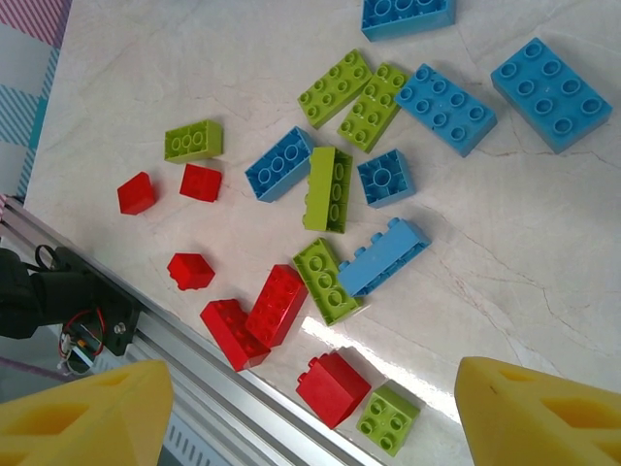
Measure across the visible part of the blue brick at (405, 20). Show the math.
Real size ≈ 6.7 cm
Edge pixels: (362, 20), (454, 20)
Size in pixels = 454 - 362 = 92 px
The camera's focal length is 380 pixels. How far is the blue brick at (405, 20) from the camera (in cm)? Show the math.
Distance from the camera = focal length · real size / size in pixels = 380 · 6.7 / 92 = 27.7 cm
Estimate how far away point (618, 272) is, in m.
0.22
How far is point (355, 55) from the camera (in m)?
0.30
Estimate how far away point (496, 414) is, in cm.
7.4
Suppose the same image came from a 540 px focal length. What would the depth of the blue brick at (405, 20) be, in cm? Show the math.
Distance from the camera = focal length · real size / size in pixels = 540 · 6.7 / 92 = 39.3 cm
